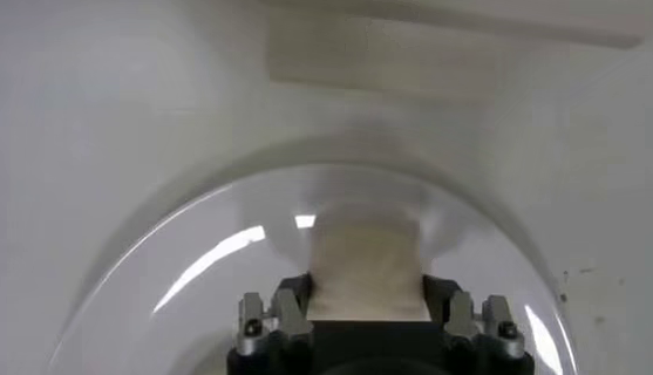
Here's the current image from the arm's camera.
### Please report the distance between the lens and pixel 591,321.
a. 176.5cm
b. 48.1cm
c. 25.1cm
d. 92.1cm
c

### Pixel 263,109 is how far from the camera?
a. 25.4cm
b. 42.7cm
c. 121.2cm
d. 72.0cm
a

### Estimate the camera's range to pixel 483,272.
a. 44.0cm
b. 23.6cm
b

